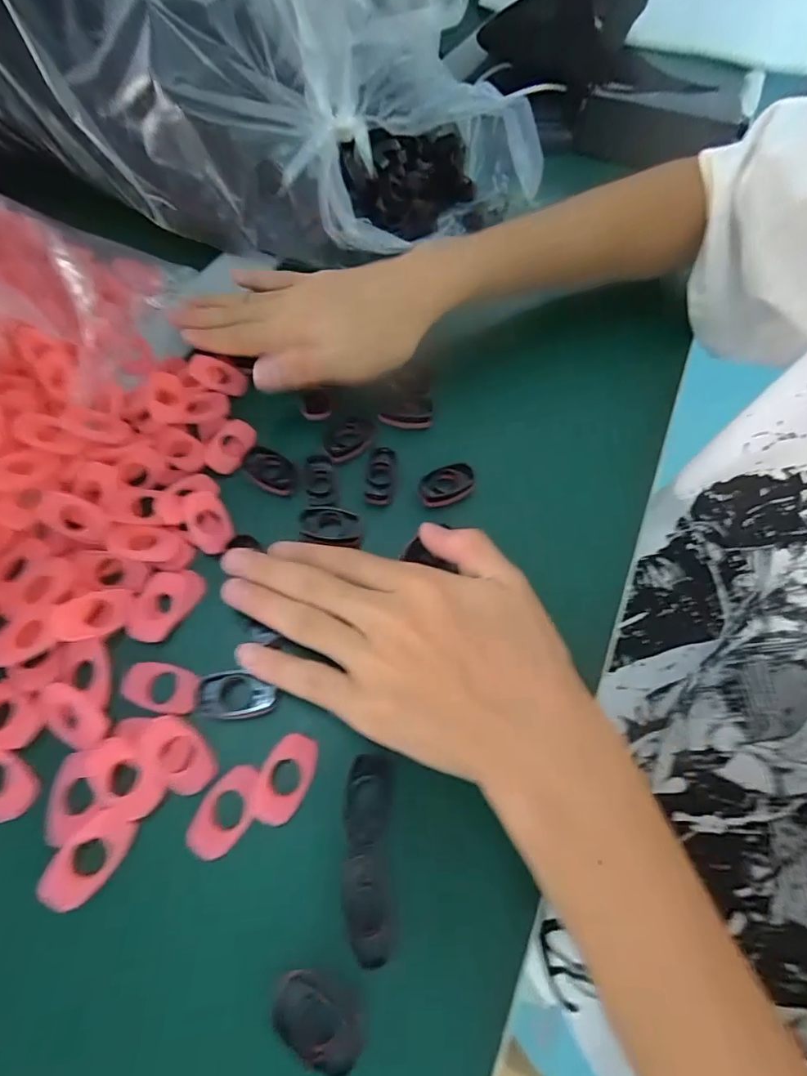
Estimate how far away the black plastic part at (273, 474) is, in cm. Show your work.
Edge pixels: (246, 457), (296, 488)
Physical span ≈ 3.2 cm
Span in pixels = √((296 − 246)² + (488 − 457)²) = 59 px
Focal length ≈ 490 px
Distance from the camera = focal length × physical span ÷ span in pixels = 490 × 3.2 ÷ 59 = 26.6 cm
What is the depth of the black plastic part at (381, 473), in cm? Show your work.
Edge pixels: (383, 446), (378, 507)
Physical span ≈ 3.4 cm
Span in pixels = √((383 − 378)² + (507 − 446)²) = 61 px
Distance from the camera = focal length × physical span ÷ span in pixels = 490 × 3.4 ÷ 61 = 27.3 cm
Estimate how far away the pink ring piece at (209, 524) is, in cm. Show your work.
Edge pixels: (210, 492), (210, 555)
Physical span ≈ 3.2 cm
Span in pixels = 555 − 492 = 63 px
Distance from the camera = focal length × physical span ÷ span in pixels = 490 × 3.2 ÷ 63 = 24.9 cm
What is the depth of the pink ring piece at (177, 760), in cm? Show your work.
Edge pixels: (151, 718), (202, 790)
Physical span ≈ 3.6 cm
Span in pixels = √((202 − 151)² + (790 − 718)²) = 88 px
Distance from the camera = focal length × physical span ÷ span in pixels = 490 × 3.6 ÷ 88 = 20.0 cm
